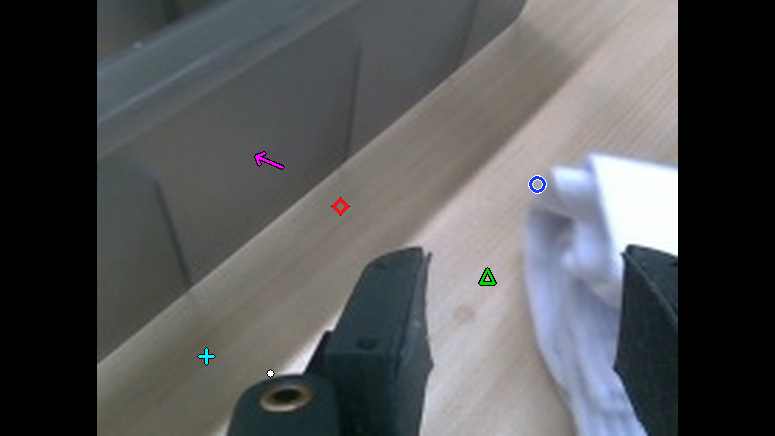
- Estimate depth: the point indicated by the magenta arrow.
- ~145 millimetres
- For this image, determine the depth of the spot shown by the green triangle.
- ~174 millimetres
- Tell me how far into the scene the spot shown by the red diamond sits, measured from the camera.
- ~182 millimetres
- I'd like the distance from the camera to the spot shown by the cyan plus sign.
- ~153 millimetres
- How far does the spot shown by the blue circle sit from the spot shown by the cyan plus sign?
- ~113 millimetres
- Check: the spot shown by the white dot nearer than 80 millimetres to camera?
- Nope
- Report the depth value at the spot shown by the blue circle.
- ~196 millimetres
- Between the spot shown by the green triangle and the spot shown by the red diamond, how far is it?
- ~48 millimetres
